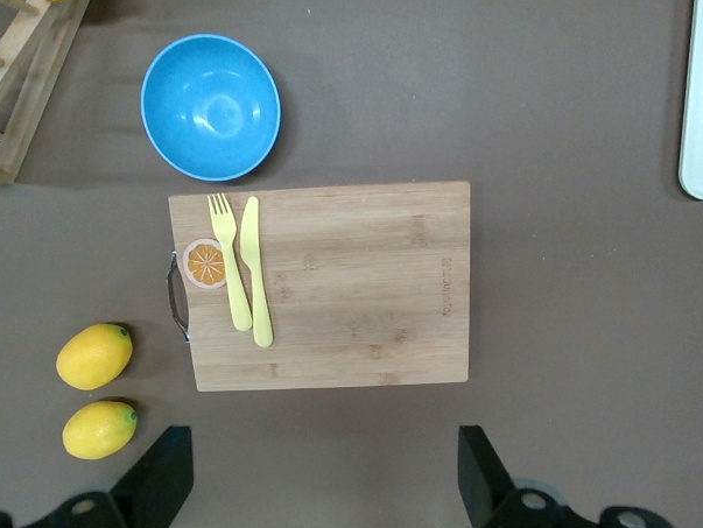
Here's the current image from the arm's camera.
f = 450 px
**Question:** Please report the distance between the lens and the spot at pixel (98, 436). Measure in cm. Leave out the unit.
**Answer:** 52.2

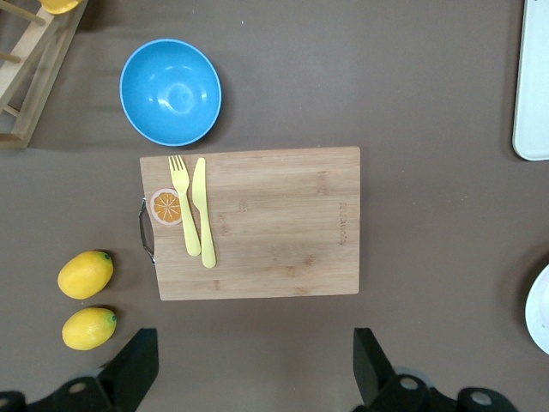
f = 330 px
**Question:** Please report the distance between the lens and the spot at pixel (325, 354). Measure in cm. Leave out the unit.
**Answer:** 58.5

